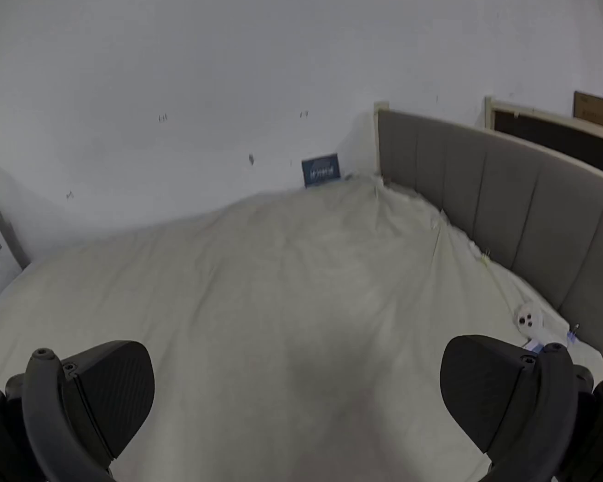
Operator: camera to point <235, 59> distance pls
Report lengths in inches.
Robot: ~34.3 inches
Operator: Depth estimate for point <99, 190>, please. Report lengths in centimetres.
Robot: ~100.0 centimetres
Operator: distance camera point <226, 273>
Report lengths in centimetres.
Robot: ~71.9 centimetres
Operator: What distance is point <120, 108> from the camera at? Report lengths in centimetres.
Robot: ~85.0 centimetres
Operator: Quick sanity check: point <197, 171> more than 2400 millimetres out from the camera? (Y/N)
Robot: N
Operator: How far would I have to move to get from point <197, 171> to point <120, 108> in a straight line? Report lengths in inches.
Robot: ~18.3 inches
